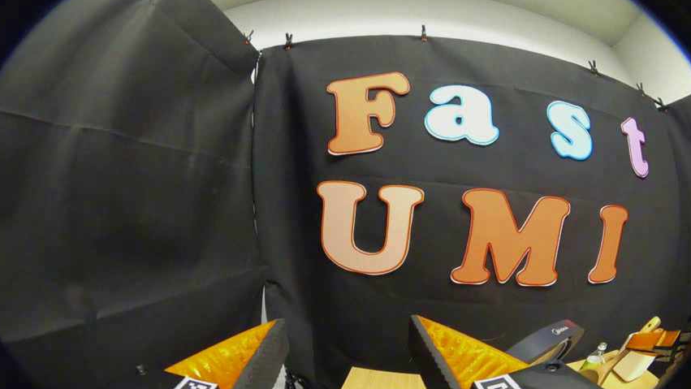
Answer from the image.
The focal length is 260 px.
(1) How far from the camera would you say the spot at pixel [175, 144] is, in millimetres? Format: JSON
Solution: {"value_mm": 552}
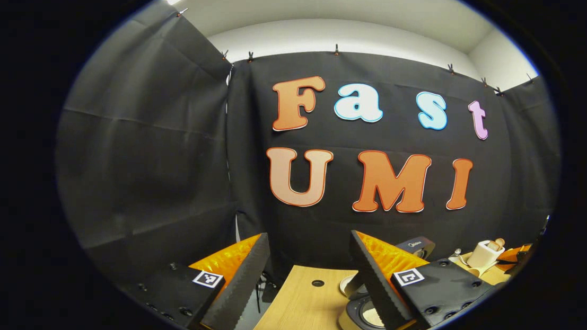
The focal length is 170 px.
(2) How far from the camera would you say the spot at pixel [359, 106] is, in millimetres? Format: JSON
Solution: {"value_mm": 751}
